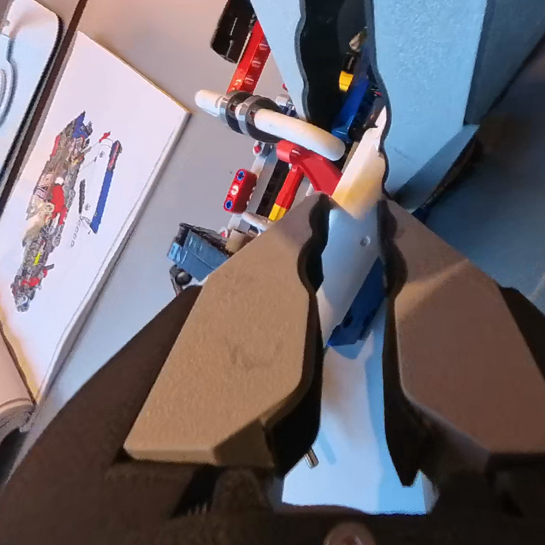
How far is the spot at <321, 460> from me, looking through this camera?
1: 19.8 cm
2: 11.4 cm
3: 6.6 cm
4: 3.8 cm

1

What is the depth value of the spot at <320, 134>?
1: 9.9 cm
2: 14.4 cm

2

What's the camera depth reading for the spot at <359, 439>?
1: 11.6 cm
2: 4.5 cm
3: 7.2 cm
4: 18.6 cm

4

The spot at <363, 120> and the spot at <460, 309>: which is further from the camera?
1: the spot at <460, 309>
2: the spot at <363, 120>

2

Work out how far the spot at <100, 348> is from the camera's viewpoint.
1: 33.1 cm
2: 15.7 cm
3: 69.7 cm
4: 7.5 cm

1

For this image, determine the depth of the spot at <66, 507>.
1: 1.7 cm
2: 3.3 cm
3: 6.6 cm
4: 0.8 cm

3

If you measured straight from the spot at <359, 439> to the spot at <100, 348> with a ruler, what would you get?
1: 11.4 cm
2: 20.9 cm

2

